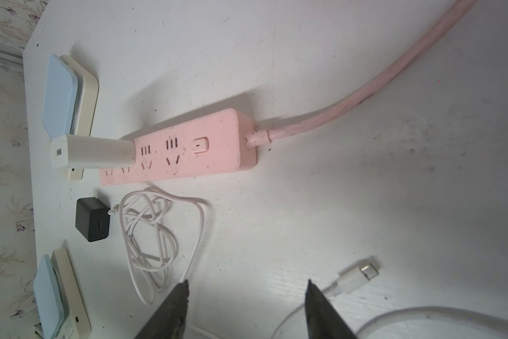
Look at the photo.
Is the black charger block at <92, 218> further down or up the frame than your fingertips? The black charger block at <92, 218> is further up in the frame.
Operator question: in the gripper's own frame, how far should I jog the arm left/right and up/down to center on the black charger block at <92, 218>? To line the gripper up with the black charger block at <92, 218> in its own frame, it should move 22 centimetres left and 10 centimetres down.
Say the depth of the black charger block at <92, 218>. 30 centimetres from the camera.
